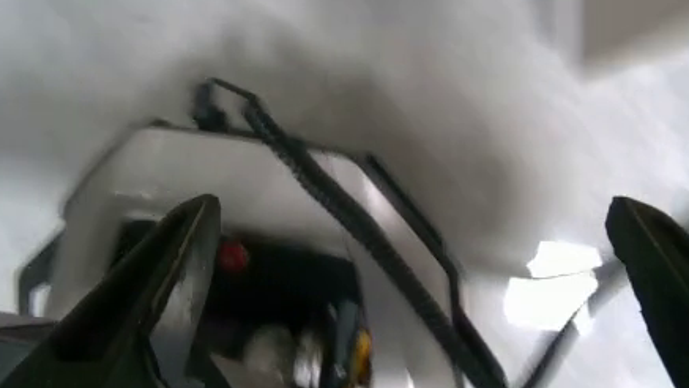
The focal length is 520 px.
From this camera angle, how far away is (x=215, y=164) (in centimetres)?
50.7

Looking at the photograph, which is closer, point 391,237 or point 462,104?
point 391,237

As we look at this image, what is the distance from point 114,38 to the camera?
0.819 meters

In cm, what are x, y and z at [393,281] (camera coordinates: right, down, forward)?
(4.5, 8.2, 47.1)

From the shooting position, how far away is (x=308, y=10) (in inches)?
28.77

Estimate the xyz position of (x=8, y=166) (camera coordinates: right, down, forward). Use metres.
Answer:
(-0.567, -0.045, 0.907)

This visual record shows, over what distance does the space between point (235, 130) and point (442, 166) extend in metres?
0.307

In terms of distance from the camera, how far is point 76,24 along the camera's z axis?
2.739 ft

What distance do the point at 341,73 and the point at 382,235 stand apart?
0.332 metres

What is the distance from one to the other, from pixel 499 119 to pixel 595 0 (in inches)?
7.09

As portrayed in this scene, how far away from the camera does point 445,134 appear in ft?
2.298

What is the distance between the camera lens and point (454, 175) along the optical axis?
0.704 metres

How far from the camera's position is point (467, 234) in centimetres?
70.9

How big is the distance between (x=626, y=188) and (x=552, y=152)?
104 mm

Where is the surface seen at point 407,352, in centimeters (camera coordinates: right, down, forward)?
(6.1, 15.3, 48.4)

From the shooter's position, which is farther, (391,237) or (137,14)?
(137,14)

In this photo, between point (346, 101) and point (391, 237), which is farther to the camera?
point (346, 101)

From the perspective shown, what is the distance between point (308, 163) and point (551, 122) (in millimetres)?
359

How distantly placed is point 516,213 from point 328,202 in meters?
0.330

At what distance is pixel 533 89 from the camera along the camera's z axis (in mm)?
660

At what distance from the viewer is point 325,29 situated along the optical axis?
727 millimetres
